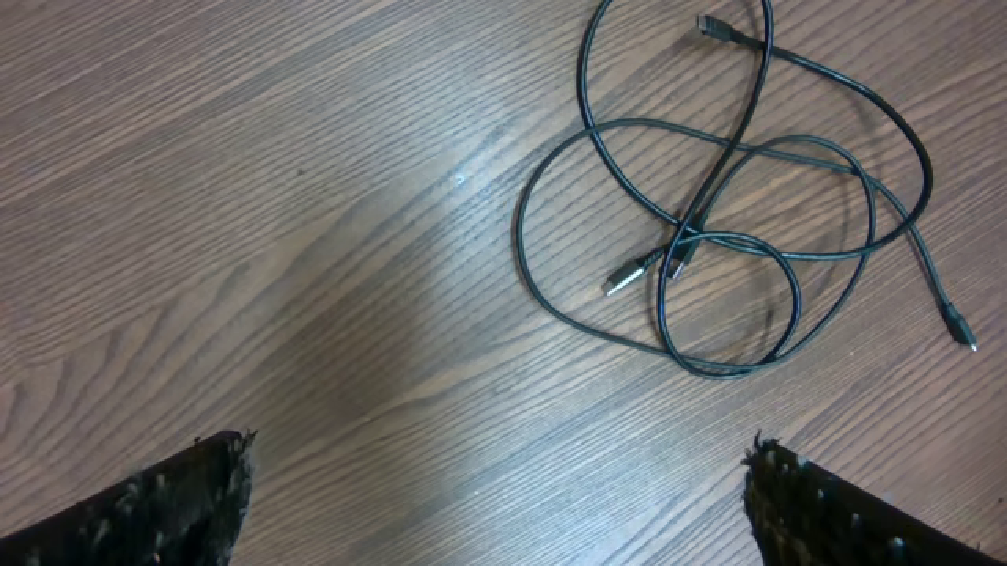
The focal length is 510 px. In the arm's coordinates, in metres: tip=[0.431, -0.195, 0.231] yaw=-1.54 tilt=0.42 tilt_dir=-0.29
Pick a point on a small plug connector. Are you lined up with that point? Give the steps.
Small plug connector: pixel (955, 323)
Where the gripper would land: (451, 315)
Error right in the image ≈ 0.366 m
Error up in the image ≈ -0.008 m
Image right, in the arm's axes = (cos(yaw), sin(yaw)) = (cos(-1.54), sin(-1.54)) = (0.031, -1.000)
Image up, in the arm's axes = (-sin(yaw), cos(yaw)) = (1.000, 0.031)
Move = error right × image right + error up × image up = 0.366 × (0.031, -1.000) + (-0.008) × (1.000, 0.031) = (0.003, -0.366) m
New position = tip + move = (0.431, -0.195) + (0.003, -0.366) = (0.434, -0.561) m
Distance to move = √(0.003² + (-0.366)²) = 0.366 m
Lined up (within 0.02 m)? 0.366 ≥ 0.02, so no
